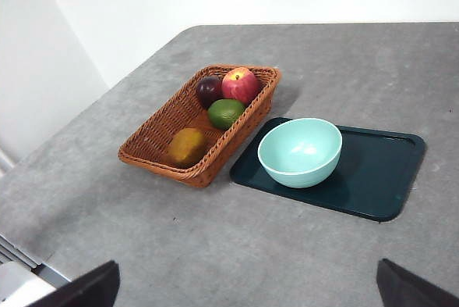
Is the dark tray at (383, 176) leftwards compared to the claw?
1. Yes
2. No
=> 2
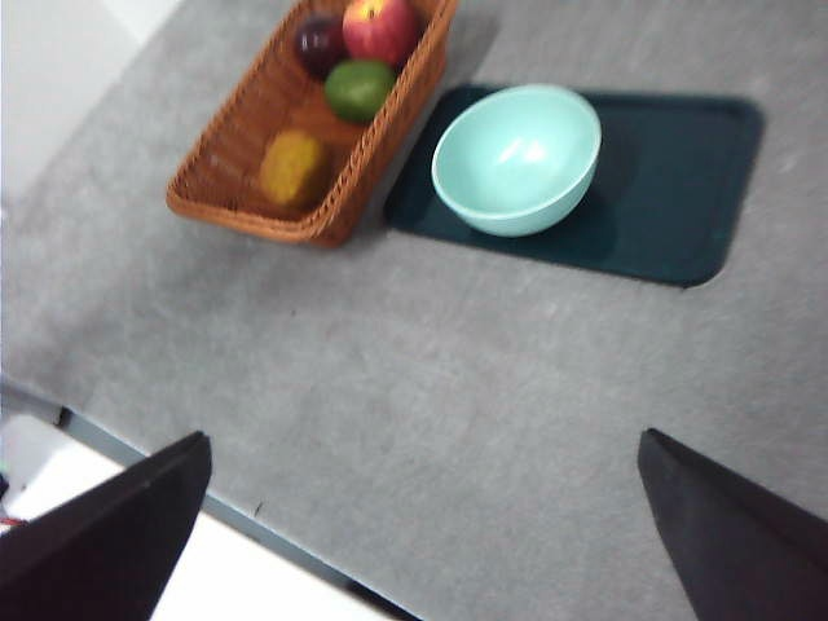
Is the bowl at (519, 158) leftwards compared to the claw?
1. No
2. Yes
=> 1
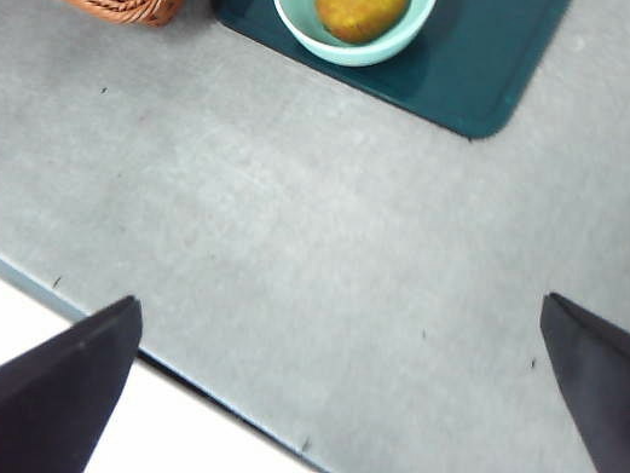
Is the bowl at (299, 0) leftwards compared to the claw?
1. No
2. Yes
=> 2
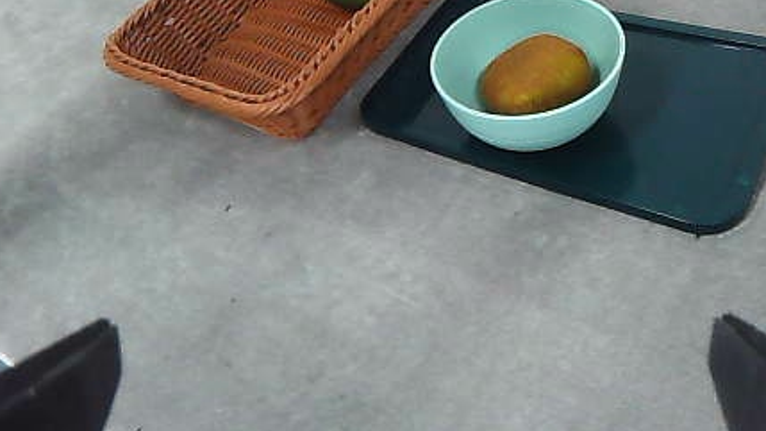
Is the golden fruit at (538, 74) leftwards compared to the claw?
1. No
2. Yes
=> 1
